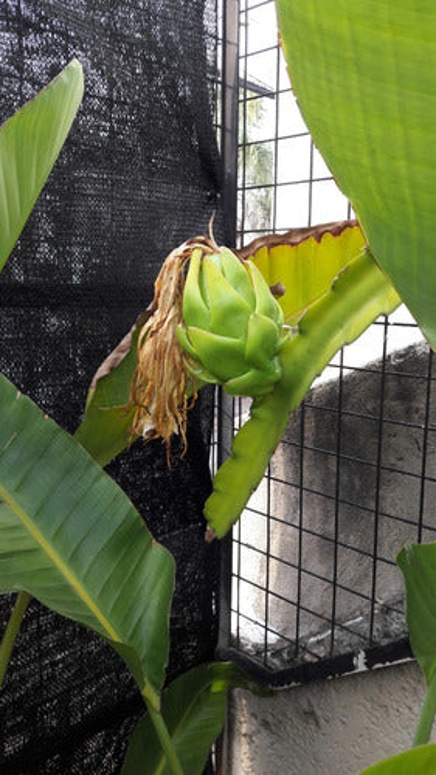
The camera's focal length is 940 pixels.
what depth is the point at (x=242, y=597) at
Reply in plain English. I'd estimate 120.7 cm.
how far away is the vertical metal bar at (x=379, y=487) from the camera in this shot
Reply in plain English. The depth is 102.3 cm.
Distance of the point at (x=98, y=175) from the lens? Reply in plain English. Somewhere near 93.3 cm.
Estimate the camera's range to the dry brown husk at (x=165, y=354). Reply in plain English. 62.9 cm.
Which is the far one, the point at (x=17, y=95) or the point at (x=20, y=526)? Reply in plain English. Farther: the point at (x=17, y=95)
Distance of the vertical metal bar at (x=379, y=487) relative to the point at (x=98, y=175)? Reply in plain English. Somewhere around 44.4 cm.
